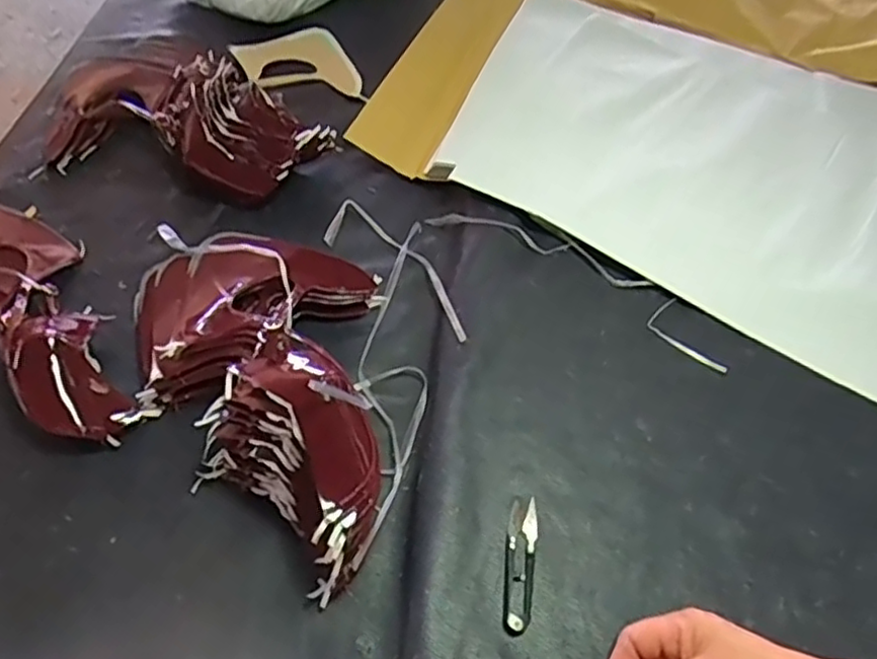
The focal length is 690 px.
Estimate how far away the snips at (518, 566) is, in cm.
52.5
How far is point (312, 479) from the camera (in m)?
0.47
